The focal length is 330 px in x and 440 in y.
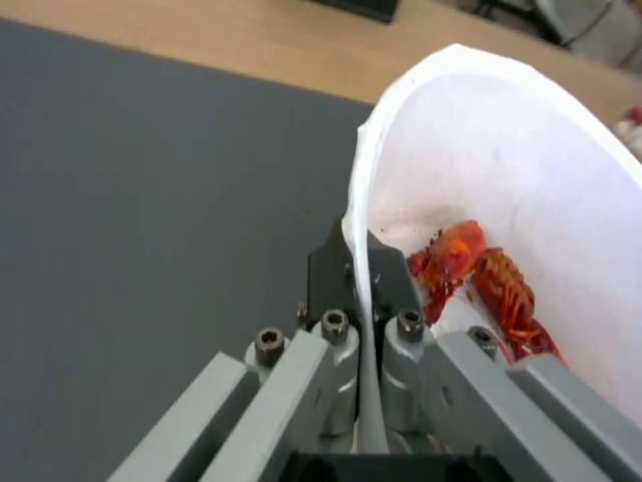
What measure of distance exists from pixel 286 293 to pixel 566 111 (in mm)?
215

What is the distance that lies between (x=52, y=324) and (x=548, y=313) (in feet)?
1.100

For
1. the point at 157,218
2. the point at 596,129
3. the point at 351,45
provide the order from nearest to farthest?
the point at 596,129 → the point at 157,218 → the point at 351,45

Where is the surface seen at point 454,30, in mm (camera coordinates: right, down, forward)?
(244, -287, 589)

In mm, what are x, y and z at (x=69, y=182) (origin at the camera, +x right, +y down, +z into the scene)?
(-208, -37, 269)

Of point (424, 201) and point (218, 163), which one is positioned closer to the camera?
point (424, 201)

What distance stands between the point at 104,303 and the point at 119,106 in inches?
6.14

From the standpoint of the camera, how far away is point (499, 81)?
18.4 centimetres

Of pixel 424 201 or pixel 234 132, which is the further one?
pixel 234 132

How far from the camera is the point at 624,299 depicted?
184 mm

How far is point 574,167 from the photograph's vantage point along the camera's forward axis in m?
0.193

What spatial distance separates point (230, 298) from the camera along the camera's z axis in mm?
267

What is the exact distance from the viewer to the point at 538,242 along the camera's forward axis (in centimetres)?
21.2

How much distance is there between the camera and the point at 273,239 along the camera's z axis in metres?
0.300

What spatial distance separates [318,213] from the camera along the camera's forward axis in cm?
32.6

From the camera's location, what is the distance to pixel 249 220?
30.1 cm

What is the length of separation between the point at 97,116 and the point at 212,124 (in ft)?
0.334

